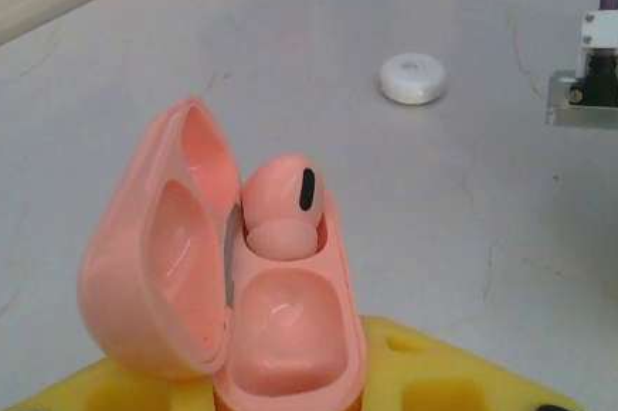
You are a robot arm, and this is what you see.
In the camera's image, would moving the seated earbud at x=285, y=193 straight to the right head it toward the lid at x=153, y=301?

no

Told to pick the object farther left in the photo, which should the robot choose: the seated earbud at x=285, y=193 or the lid?

the lid

